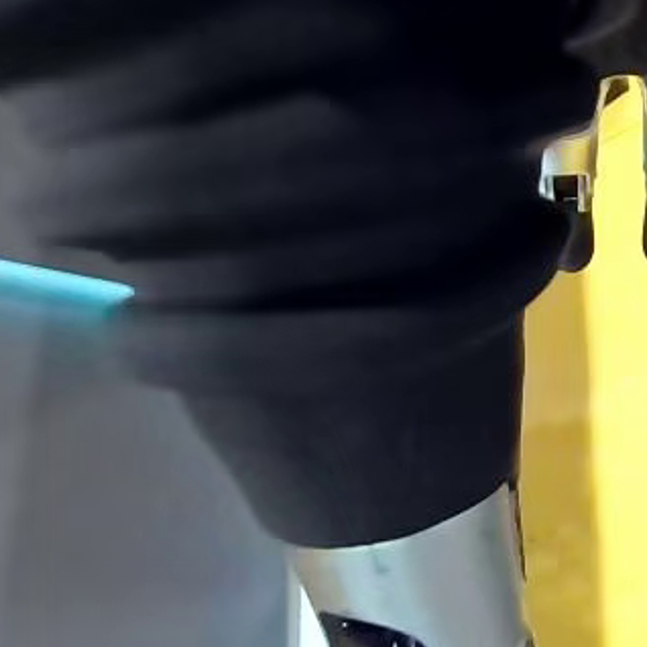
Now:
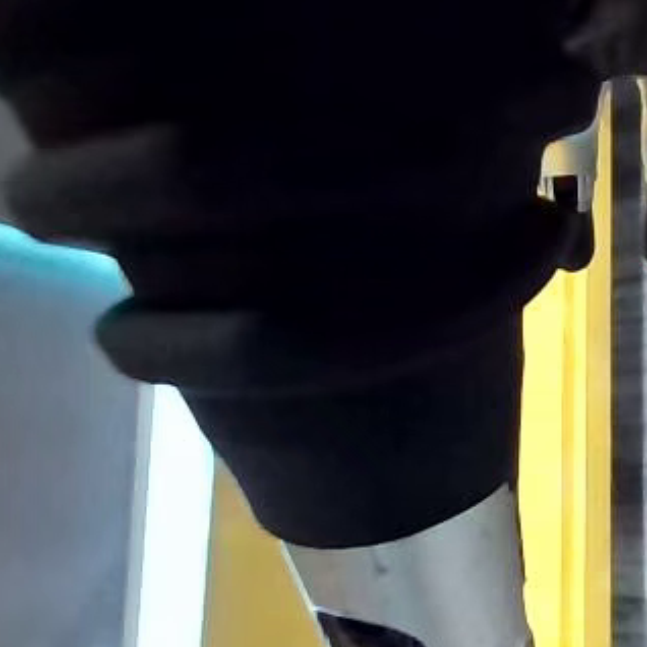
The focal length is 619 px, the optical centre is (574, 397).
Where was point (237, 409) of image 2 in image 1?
on the gripper
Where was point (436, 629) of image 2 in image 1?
moved
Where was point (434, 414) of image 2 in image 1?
on the gripper
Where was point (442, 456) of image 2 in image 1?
on the gripper
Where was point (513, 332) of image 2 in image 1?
on the gripper
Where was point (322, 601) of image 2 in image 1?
on the gripper
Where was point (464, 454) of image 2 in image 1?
on the gripper
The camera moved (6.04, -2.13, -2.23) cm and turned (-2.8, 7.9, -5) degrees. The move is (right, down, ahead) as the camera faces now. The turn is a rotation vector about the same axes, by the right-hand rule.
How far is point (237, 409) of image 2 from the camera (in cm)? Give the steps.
In image 1: it moves with the camera, so can't triangulate
Depth ≈ 8.8 cm
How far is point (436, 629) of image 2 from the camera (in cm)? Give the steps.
In image 1: it moved, so can't triangulate
Depth ≈ 11.1 cm
